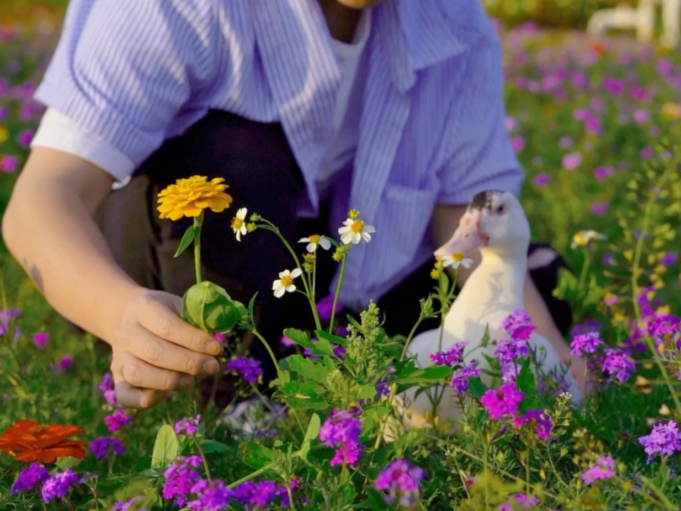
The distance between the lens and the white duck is 196 cm.
